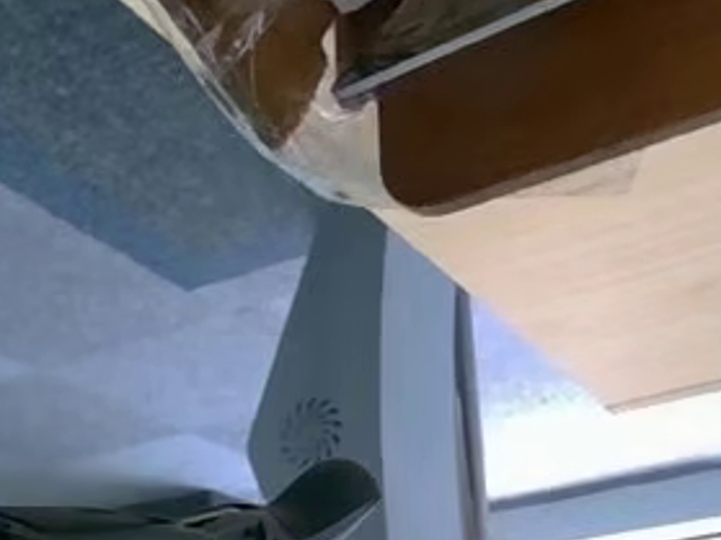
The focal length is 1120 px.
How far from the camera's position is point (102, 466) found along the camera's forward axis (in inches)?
119.00

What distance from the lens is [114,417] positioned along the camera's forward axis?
8.891 ft

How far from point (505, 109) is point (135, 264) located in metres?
1.911

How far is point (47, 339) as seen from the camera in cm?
230.5

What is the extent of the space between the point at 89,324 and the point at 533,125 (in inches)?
84.92

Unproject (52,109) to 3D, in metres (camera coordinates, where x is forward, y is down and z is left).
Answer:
(1.631, -0.221, 0.424)

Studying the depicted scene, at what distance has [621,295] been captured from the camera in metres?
0.517

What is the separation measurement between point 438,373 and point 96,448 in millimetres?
1666

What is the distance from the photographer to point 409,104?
175 millimetres

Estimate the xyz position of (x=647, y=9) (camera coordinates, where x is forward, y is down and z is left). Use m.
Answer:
(0.156, -0.037, -0.041)

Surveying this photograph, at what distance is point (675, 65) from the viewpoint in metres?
0.151

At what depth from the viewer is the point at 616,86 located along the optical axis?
0.155 metres

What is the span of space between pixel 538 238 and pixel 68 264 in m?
1.665

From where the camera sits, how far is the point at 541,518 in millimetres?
3482

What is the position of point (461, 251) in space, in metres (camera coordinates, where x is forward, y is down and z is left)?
(0.474, -0.007, -0.044)

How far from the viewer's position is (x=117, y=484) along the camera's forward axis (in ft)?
10.436
